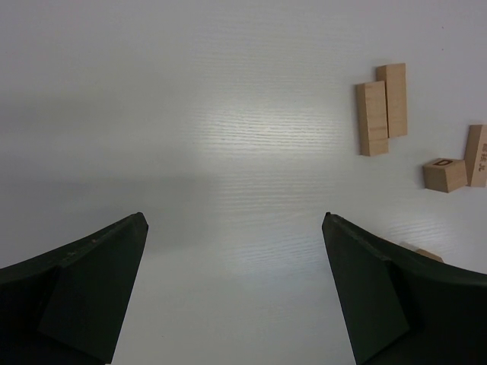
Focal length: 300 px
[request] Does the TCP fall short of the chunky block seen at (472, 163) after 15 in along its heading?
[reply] Nope
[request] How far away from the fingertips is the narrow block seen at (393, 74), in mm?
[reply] 256 mm in a straight line.
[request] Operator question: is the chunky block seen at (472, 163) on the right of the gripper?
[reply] Yep
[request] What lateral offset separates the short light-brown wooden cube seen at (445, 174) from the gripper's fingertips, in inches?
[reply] From here, 8.9 in right.
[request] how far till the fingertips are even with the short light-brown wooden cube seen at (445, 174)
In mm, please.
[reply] Roughly 132 mm.
